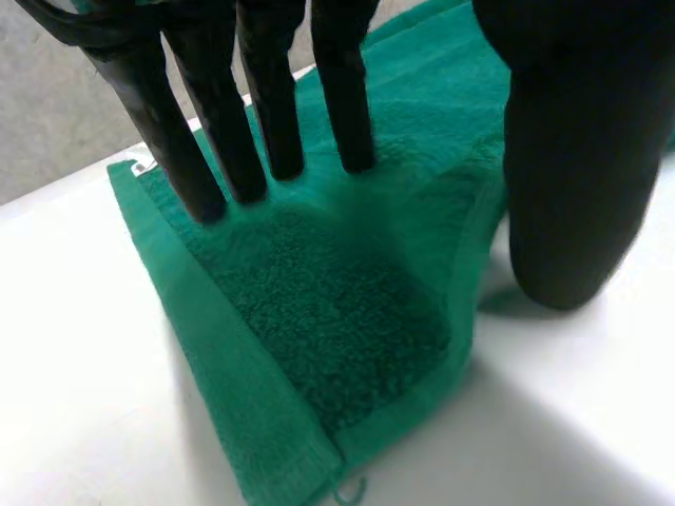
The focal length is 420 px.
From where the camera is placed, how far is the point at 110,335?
0.236 m

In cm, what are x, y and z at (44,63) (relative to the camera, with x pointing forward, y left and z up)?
(49.9, 35.7, 23.5)

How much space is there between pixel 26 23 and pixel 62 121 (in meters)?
0.110

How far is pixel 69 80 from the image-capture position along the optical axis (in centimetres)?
51.5

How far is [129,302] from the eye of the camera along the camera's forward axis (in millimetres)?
257

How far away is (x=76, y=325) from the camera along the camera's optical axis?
0.253m

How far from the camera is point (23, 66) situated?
0.492 m

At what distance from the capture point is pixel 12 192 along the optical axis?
530mm

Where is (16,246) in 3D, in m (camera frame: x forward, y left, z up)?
(0.382, 0.300, 0.010)

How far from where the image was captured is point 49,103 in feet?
1.690

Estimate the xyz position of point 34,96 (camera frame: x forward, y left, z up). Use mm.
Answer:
(506, 375, 198)

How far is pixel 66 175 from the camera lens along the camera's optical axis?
0.546 meters

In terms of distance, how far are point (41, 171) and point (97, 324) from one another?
1.336 ft

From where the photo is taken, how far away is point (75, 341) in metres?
0.240
